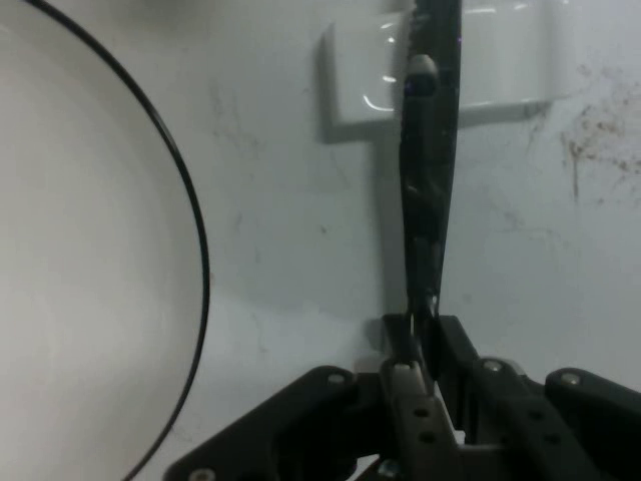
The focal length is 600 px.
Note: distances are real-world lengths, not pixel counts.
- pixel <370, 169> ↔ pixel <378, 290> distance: 0.04 metres.
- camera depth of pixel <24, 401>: 0.21 metres.
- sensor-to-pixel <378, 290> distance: 0.21 metres.
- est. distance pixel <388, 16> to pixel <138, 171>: 0.09 metres.
